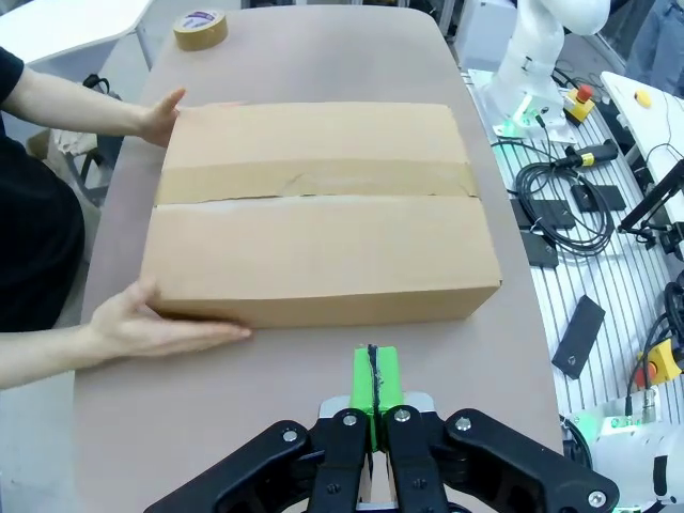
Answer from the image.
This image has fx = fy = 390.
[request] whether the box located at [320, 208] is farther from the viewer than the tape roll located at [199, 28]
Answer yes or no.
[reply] No.
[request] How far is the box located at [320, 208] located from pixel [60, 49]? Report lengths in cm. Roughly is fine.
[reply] 95 cm.
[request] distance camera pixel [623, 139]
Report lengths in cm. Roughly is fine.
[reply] 117 cm.
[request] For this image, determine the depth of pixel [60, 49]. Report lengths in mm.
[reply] 724 mm.
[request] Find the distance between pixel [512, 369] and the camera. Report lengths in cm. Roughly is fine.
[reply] 43 cm.
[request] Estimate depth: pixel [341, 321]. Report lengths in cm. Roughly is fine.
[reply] 42 cm.
